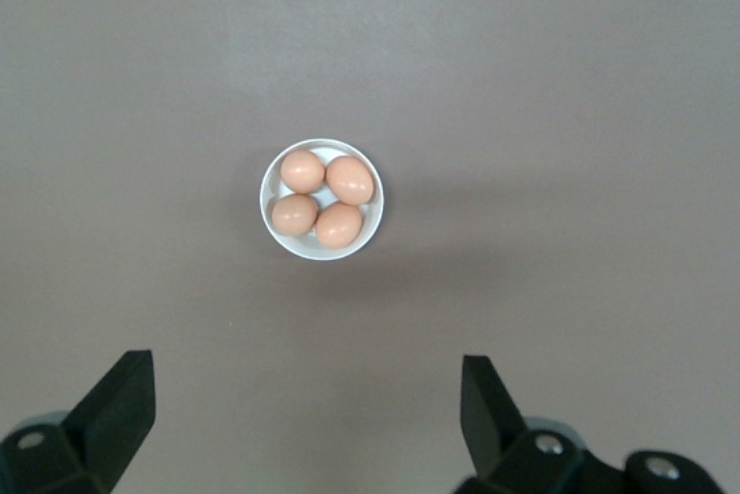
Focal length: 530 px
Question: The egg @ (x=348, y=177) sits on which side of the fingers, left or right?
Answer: right

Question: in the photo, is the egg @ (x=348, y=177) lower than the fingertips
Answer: no

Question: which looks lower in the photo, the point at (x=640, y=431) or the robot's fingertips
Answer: the point at (x=640, y=431)

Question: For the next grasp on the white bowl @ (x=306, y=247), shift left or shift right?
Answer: left

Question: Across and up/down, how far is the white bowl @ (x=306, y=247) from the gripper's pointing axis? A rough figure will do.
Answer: left 1 in, down 2 in

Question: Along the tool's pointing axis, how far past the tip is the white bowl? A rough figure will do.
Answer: 14 in

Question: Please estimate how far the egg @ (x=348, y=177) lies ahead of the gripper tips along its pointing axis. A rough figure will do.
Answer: 13 in

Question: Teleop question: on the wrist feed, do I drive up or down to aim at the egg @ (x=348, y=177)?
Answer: up

